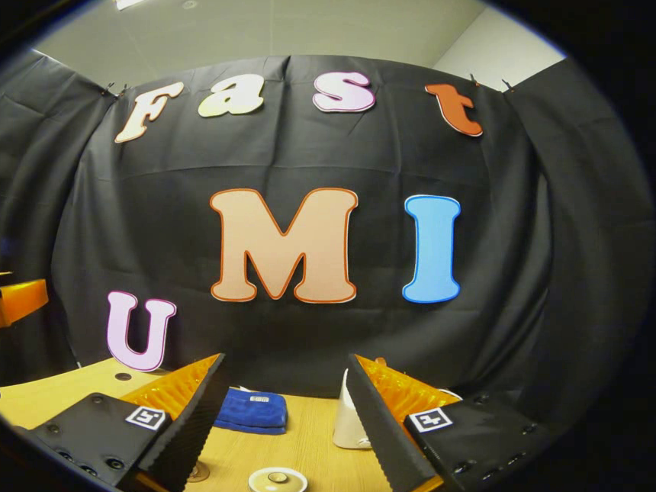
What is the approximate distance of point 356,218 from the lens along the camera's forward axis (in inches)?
24.40

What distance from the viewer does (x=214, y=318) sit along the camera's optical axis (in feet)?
2.019

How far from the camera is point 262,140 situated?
2.055ft

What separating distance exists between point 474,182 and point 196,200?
0.823 m

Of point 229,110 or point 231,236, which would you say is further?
point 229,110

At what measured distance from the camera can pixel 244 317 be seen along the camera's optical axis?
615mm

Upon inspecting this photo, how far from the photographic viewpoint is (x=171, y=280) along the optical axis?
2.006 feet

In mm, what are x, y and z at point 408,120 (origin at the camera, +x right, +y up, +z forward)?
(271, 449, 661)

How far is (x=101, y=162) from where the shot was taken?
0.662 metres

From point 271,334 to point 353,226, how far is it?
394mm

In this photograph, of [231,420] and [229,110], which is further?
[229,110]

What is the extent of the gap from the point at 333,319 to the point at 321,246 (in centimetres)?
21.8

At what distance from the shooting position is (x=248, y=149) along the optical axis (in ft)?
2.044

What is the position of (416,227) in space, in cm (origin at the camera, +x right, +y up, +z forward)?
(23.4, 5.5, 61.1)

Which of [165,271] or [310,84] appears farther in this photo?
[310,84]

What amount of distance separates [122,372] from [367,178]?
39.84 inches

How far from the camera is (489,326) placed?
550mm

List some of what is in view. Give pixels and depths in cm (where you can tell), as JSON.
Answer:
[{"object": "cream round teacup lid", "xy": [278, 483]}, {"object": "blue folded cloth", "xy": [252, 411], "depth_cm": 44.0}, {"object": "white toaster", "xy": [352, 428]}, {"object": "wooden table", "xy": [309, 451]}]
